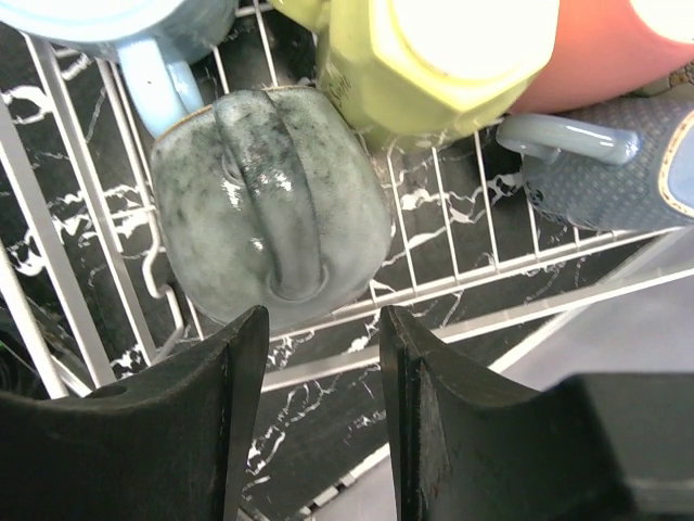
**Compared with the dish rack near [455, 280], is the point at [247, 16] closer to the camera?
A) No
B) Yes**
B) Yes

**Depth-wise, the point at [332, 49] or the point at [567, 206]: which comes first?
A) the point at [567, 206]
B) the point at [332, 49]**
B) the point at [332, 49]

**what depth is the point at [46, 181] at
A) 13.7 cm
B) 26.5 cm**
B) 26.5 cm

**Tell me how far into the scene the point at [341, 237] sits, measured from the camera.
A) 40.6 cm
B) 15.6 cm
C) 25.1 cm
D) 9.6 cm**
B) 15.6 cm

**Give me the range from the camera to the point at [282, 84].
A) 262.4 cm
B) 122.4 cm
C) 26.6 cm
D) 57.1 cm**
C) 26.6 cm

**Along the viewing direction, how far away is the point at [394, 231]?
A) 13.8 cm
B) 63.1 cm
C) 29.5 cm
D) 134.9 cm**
C) 29.5 cm

